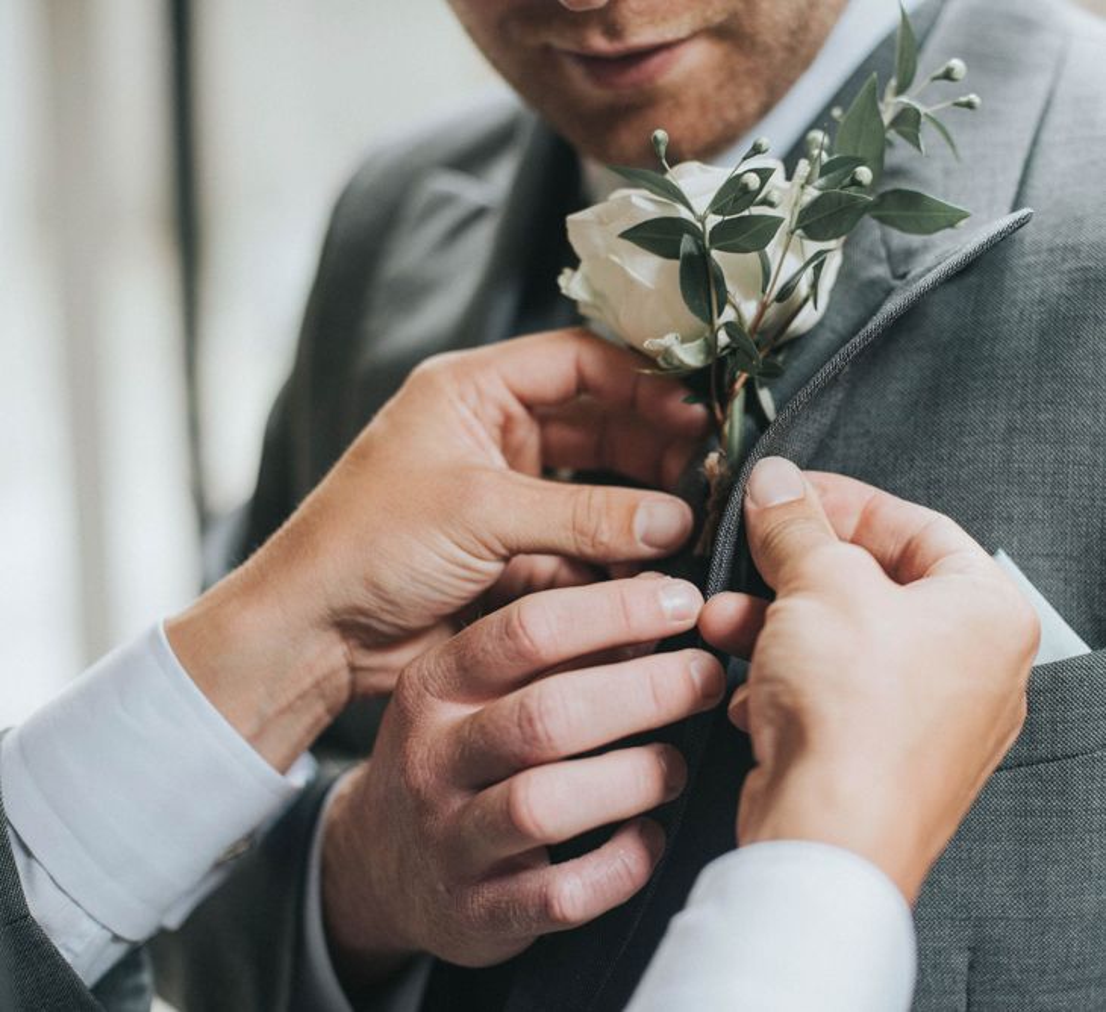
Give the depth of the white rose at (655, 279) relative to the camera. about 65.5 centimeters
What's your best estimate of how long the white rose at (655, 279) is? about 9.5 centimeters
